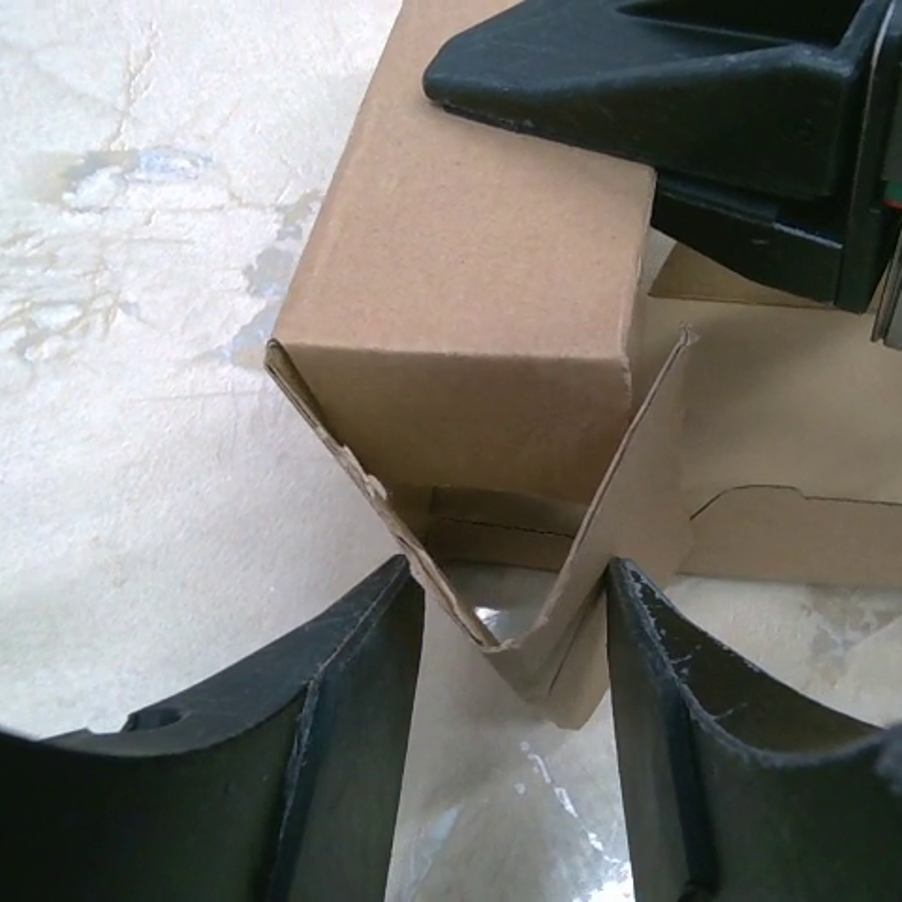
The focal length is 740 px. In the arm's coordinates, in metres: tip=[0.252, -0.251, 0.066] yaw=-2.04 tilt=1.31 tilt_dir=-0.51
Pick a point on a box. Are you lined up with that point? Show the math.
Box: pixel (545, 414)
Going straight down, the gripper lands at: (489, 640)
Offset right in the image ≈ 0.001 m
Offset up in the image ≈ 0.016 m
Image right, in the arm's axes = (cos(yaw), sin(yaw)) = (cos(-2.04), sin(-2.04)) = (-0.452, -0.892)
Image up, in the arm's axes = (-sin(yaw), cos(yaw)) = (0.892, -0.452)
Move = offset right · image right + offset up · image up = 0.001 · (-0.452, -0.892) + 0.016 · (0.892, -0.452) = (0.014, -0.008) m
Target = tip + move = (0.252, -0.251) + (0.014, -0.008) = (0.266, -0.259) m
Distance to move = √(0.014² + (-0.008)²) = 0.016 m
Lined up (within 0.02 m)? 0.016 < 0.02, so yes
